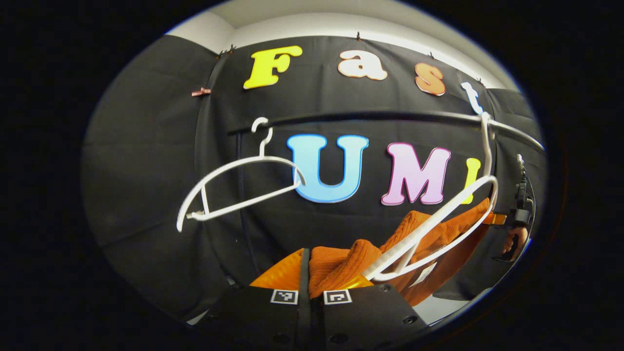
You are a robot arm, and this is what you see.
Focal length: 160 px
Prompt: Which is further off, the spot at pixel (328, 93) or the spot at pixel (321, 295)?
Response: The spot at pixel (328, 93).

Prompt: Based on this photo, what's the distance between the spot at pixel (397, 99) and the spot at pixel (321, 295) (metres)?
Response: 0.804 m.

Prompt: Give the depth of the spot at pixel (423, 84) relative to the camera. Give it in metres.
Response: 0.510 m.

Prompt: Next, the distance between the spot at pixel (219, 271) and the spot at pixel (318, 108). Give it in metres.
Response: 1.192 m.

Prompt: Less than 0.3 m from the camera: is that where the spot at pixel (318, 108) is?
Response: No.

Prompt: How much farther from the camera is the spot at pixel (219, 271) than the spot at pixel (397, 99) (metres)?
Response: 0.120 m.

Prompt: Measure the spot at pixel (328, 93) to the spot at pixel (373, 230), straight line. Give it in metres.
Response: 0.744 m.

Prompt: Compute the depth of the spot at pixel (373, 230) in camera coordinates. Give it in metres.
Response: 0.650 m.

